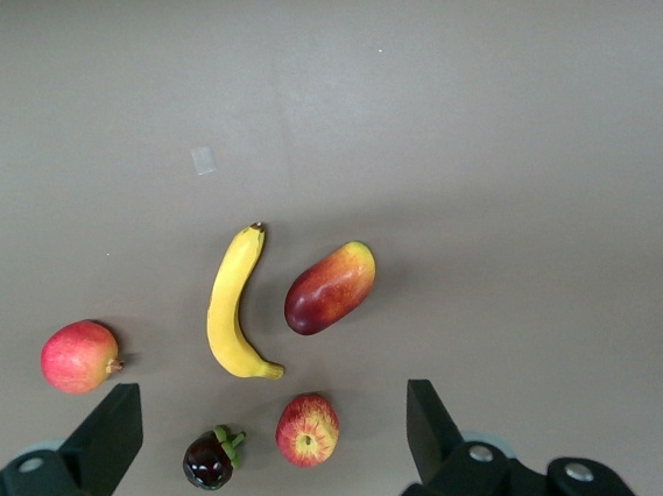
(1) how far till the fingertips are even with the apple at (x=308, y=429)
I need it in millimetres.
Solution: 319 millimetres
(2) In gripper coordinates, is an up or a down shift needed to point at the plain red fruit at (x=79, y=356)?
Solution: down
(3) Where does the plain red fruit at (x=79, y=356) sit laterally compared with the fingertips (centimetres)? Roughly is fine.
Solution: left by 24 centimetres
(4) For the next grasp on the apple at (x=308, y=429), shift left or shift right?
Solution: right
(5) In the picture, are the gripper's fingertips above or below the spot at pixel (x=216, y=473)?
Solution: above
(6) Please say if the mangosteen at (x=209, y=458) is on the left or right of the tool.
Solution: left
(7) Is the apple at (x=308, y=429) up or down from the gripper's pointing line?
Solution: down
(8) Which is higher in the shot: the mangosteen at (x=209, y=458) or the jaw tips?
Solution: the jaw tips
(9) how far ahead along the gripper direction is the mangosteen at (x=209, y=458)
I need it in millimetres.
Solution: 343 millimetres
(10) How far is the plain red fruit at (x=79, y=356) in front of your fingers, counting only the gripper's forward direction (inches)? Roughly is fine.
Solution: 12 inches
